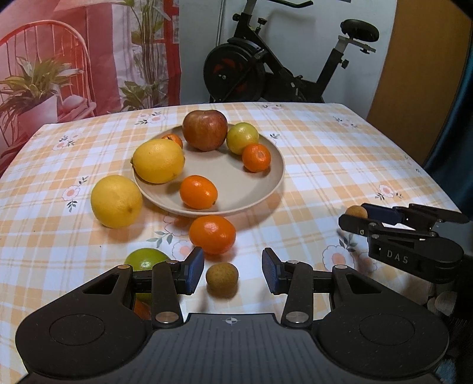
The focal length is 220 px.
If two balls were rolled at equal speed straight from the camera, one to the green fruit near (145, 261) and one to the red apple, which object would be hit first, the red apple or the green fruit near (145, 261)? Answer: The green fruit
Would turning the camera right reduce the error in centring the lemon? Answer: No
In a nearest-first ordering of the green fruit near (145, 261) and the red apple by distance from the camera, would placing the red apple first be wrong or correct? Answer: Wrong
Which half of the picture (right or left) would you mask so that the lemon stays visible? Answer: Right
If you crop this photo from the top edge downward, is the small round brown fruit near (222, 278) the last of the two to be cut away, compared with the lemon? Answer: Yes
